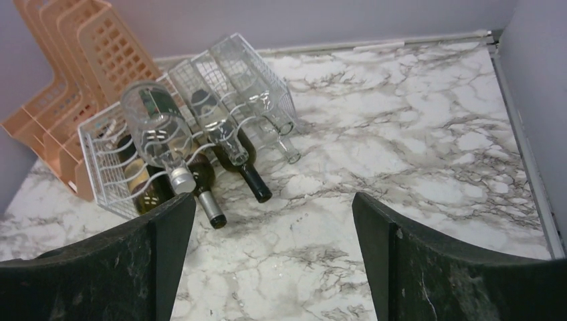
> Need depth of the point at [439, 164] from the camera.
About 0.530 metres.
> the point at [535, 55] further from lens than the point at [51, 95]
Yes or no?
No.
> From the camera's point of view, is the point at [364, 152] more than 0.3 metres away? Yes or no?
Yes.
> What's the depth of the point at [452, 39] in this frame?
I'd estimate 0.673 metres.
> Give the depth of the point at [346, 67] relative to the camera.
Its depth is about 0.695 metres.
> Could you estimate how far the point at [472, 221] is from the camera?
That's 0.470 metres.
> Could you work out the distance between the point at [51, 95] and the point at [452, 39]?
Around 1.026 metres, point to point.
